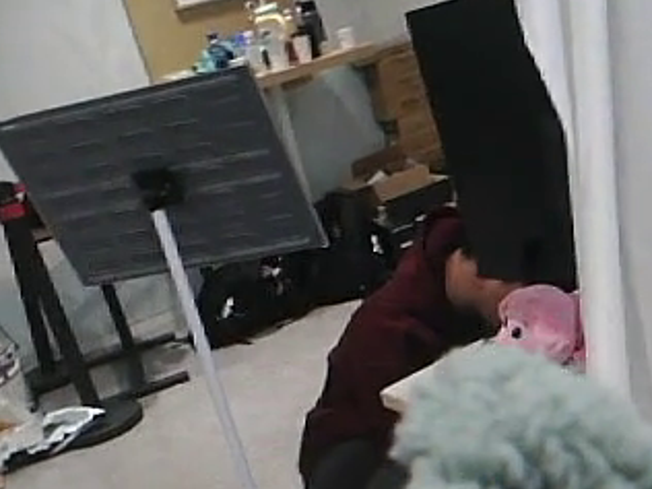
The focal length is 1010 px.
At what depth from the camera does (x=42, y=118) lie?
155.3cm

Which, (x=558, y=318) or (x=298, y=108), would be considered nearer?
(x=558, y=318)

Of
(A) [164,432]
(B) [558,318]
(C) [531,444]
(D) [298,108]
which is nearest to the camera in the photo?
(C) [531,444]

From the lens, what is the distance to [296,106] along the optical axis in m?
5.265

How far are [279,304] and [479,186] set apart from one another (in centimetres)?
354.7

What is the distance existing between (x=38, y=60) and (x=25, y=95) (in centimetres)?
17.3

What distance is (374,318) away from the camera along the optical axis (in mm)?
2017

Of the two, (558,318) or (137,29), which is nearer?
(558,318)

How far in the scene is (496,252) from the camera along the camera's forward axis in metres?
1.331

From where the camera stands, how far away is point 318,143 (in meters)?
5.341

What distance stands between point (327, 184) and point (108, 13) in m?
1.341

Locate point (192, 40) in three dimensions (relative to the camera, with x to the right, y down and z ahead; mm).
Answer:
(-650, -1005, 5180)

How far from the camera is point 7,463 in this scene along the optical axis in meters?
3.863

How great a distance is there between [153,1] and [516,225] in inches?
162.70

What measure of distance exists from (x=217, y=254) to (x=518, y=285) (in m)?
0.467

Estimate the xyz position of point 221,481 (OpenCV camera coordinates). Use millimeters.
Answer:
(-326, 745, 3197)

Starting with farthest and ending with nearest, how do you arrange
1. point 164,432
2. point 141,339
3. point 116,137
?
1. point 141,339
2. point 164,432
3. point 116,137

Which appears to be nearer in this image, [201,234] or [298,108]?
[201,234]

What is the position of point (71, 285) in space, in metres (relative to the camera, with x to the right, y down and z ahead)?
(-1.132, 0.189, 4.669)

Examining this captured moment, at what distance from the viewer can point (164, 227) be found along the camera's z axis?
155.6 centimetres

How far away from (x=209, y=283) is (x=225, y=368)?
71.3 cm

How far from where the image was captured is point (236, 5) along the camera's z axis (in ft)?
17.288

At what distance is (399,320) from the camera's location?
6.365ft
